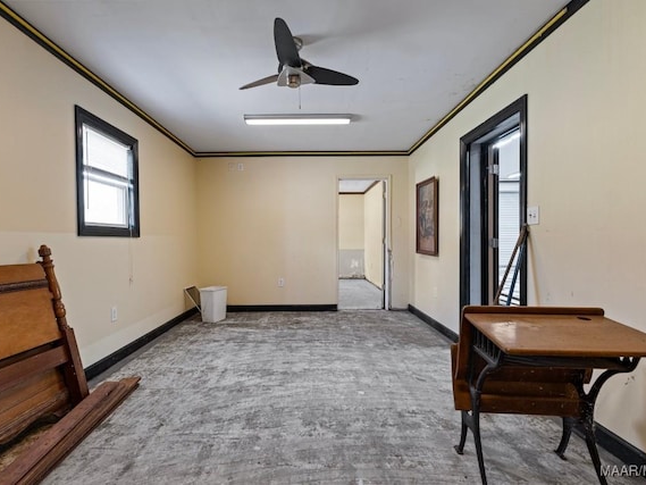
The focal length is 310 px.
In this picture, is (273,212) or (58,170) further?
(273,212)

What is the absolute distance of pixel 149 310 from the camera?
3452 mm

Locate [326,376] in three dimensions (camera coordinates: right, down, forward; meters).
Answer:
(0.02, 1.11, 2.59)

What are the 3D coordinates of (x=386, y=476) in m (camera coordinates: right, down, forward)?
(0.30, 1.13, 1.52)

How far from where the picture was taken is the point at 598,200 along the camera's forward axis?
1777mm

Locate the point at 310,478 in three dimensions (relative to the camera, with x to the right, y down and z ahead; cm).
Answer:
(-6, 113, 149)

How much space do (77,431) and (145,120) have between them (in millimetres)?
3049

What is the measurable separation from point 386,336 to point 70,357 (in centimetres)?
297

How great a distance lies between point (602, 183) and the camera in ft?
5.77

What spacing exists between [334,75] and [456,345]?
189 centimetres

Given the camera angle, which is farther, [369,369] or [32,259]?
[369,369]

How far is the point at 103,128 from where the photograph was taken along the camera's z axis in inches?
107

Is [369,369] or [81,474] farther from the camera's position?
[369,369]

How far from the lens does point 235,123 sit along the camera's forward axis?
367cm

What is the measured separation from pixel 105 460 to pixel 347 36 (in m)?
2.92

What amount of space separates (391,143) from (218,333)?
3536 mm

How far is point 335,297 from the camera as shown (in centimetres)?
502

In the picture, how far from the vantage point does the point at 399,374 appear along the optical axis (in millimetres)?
2661

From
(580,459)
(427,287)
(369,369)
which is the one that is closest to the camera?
(580,459)

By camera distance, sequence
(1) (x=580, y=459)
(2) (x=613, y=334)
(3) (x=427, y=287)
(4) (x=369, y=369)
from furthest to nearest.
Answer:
(3) (x=427, y=287), (4) (x=369, y=369), (1) (x=580, y=459), (2) (x=613, y=334)

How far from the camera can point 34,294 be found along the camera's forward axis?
1.87m

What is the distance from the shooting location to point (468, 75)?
8.97 ft

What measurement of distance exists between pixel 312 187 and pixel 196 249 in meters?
2.10
